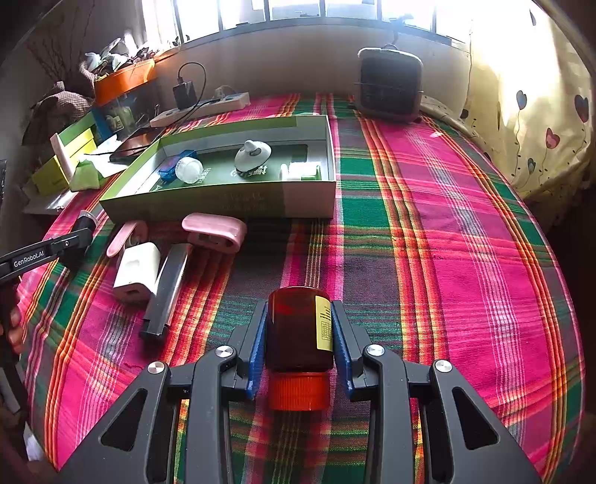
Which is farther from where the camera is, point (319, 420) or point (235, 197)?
point (235, 197)

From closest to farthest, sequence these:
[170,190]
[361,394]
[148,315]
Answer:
1. [361,394]
2. [148,315]
3. [170,190]

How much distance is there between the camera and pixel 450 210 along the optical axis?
0.577ft

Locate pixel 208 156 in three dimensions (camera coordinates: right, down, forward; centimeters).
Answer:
(-11.5, -12.2, 26.4)

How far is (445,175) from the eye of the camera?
21.5 cm

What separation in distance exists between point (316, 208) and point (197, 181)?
5.56 inches

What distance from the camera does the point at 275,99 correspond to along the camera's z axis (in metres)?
0.447

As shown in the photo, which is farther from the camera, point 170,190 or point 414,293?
point 170,190

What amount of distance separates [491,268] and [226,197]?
0.219 metres

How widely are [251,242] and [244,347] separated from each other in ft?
0.318

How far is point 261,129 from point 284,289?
0.752 ft

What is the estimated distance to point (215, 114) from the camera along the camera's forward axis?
41.3cm

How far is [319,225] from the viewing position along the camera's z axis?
173 mm

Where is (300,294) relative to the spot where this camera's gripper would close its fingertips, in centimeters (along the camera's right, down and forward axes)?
(0.0, -1.6, -2.7)

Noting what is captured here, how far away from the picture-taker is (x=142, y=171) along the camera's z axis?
0.237 m

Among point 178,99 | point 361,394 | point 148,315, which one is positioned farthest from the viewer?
point 178,99

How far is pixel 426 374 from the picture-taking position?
65 millimetres

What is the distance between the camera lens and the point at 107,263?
6.49 inches

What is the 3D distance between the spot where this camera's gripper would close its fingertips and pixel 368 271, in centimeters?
5.3

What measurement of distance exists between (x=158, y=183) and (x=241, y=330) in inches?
9.35

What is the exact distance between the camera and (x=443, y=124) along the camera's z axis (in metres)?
0.342

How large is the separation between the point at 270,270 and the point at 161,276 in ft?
0.259

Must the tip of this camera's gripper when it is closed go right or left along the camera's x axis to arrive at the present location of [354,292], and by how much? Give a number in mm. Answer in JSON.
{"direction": "right", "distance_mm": 34}

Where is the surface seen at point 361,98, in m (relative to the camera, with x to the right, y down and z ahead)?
(0.110, -0.257, 0.317)

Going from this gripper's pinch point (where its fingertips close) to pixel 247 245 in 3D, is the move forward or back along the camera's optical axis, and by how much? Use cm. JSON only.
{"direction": "forward", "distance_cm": 3.6}

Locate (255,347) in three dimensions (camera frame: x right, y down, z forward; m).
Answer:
(-0.016, 0.038, 0.082)
